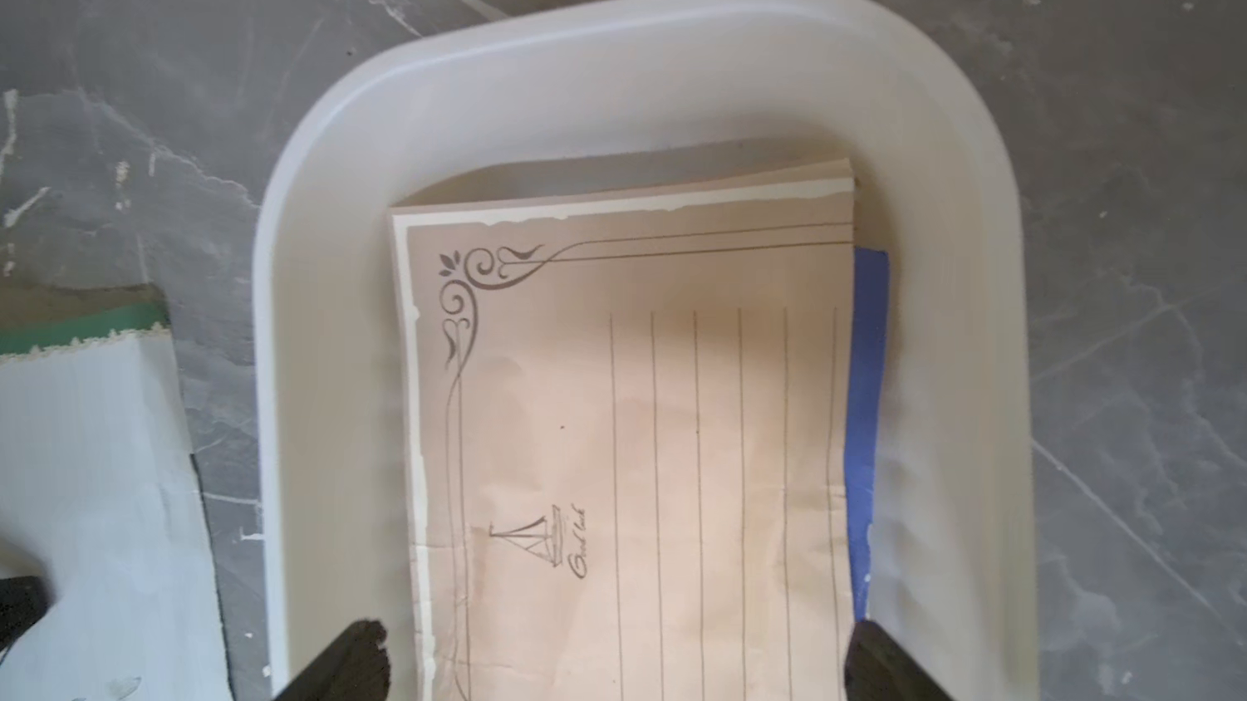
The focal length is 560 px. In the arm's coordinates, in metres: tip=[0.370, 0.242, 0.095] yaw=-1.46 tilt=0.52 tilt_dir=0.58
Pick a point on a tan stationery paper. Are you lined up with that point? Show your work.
Tan stationery paper: pixel (648, 436)
Spot straight below the gripper: (666, 514)
Offset right in the image ≈ -0.006 m
Offset up in the image ≈ 0.022 m
Image right, in the arm's axes = (cos(yaw), sin(yaw)) = (cos(-1.46), sin(-1.46)) = (0.111, -0.994)
Image up, in the arm's axes = (-sin(yaw), cos(yaw)) = (0.994, 0.111)
Move = offset right × image right + offset up × image up = -0.006 × (0.111, -0.994) + 0.022 × (0.994, 0.111) = (0.021, 0.008) m
Target = tip + move = (0.370, 0.242) + (0.021, 0.008) = (0.391, 0.250) m
Length of the move = √(0.021² + 0.008²) = 0.022 m
Lined up (within 0.02 m)? 0.022 ≥ 0.02, so no
